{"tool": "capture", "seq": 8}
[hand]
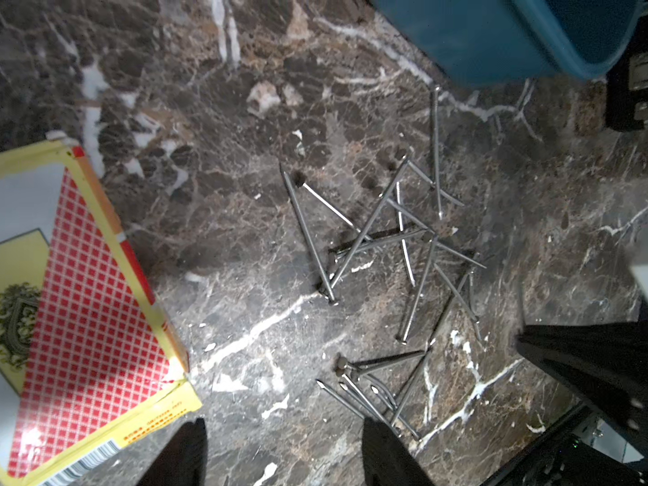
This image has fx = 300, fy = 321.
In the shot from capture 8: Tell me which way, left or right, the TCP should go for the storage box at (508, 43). Right for the storage box at (508, 43).
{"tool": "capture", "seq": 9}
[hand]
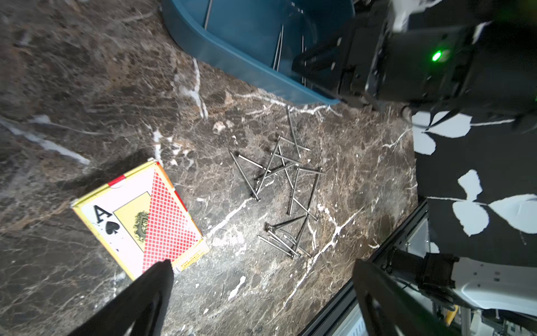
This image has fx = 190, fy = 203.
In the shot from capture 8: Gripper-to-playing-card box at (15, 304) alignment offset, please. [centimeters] You'd go 8.4 cm left and 3.5 cm up.
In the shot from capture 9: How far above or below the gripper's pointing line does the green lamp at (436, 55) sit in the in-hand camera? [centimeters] Looks like 9.2 cm up.
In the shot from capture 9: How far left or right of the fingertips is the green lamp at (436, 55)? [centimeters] Looks like 13.5 cm right.
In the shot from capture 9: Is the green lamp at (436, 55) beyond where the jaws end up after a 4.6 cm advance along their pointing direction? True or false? True.
